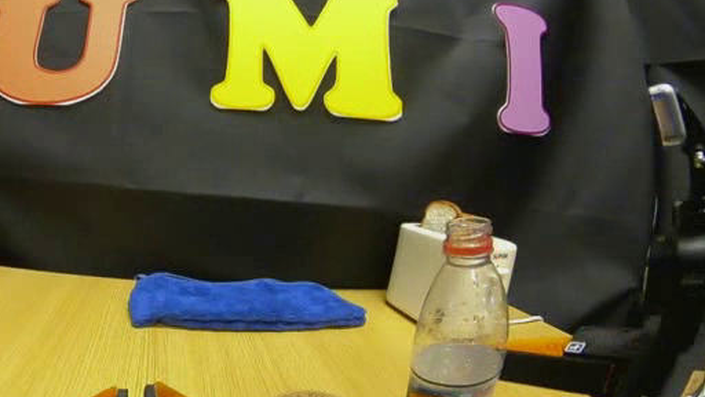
> In this picture, how far from the camera is the spot at pixel (444,117) (cm)? A rough figure will do.
81 cm
> Kindly provide the distance between the spot at pixel (455,29) and the spot at pixel (507,120). [cm] A rough figure will do.
22 cm
> The spot at pixel (422,159) and the spot at pixel (179,273): which of them is farther from the lens?
the spot at pixel (422,159)
> What is the true 3D distance from the spot at pixel (506,235) to the spot at pixel (422,159) (cm)? A rough figure will do.
26 cm
> Estimate depth: the spot at pixel (507,120). [cm] A rough figure will do.
83 cm
> Is the spot at pixel (383,211) more than 40 cm from where the picture was taken?
yes
